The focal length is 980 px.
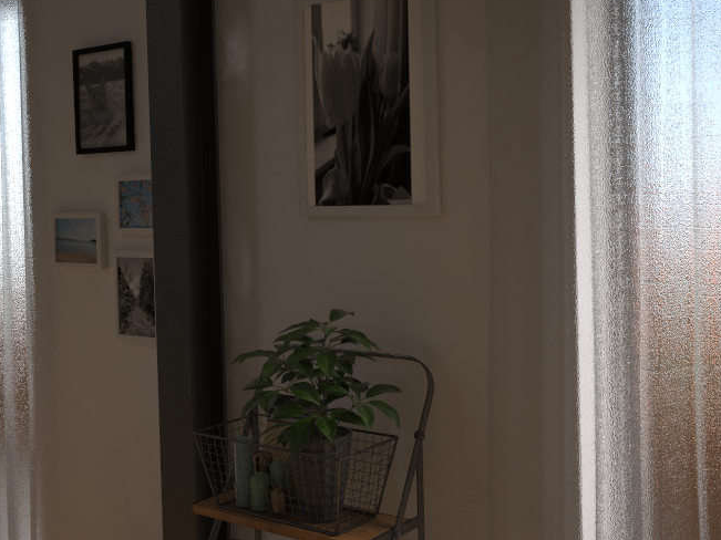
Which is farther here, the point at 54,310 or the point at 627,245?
the point at 54,310

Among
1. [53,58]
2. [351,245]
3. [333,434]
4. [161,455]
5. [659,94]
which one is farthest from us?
[53,58]

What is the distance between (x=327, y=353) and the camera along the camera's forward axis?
2198 mm

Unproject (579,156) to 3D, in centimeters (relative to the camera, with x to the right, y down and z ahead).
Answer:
(47, -25, 214)

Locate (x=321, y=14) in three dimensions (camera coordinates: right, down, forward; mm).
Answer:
(-99, -655, 2489)

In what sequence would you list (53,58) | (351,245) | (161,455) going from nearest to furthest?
(351,245) < (161,455) < (53,58)

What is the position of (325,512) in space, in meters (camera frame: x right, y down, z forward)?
(-0.08, 0.55, 2.26)

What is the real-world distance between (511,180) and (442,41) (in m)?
0.39

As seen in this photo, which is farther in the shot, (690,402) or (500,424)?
(500,424)

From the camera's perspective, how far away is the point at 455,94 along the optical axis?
2312 mm

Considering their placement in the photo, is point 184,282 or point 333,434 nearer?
point 333,434

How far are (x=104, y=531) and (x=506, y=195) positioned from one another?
181 centimetres

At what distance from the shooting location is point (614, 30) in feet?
6.72

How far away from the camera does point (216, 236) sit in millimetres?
2721

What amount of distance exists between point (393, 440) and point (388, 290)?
1.24 feet

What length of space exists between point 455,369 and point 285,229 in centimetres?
61

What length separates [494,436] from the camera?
2257mm

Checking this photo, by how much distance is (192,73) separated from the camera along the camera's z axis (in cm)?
268

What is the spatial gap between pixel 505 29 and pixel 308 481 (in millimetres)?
1091

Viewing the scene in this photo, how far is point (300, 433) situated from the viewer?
220 cm

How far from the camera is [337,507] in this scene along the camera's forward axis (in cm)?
216

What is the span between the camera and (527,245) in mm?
2219

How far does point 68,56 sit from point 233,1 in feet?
2.39
